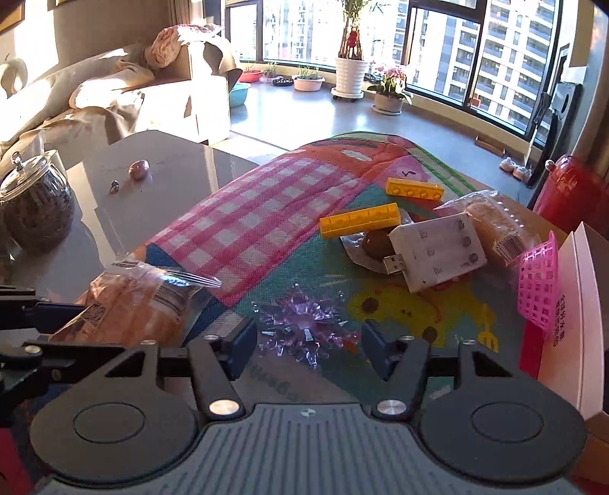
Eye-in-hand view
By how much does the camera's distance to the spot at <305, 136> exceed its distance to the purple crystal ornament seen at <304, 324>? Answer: Looks like 1.596 m.
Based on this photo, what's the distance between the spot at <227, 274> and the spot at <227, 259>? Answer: Approximately 0.015 m.
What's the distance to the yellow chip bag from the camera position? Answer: This photo doesn't show any yellow chip bag.
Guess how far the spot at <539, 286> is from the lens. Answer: It's about 0.155 m away.
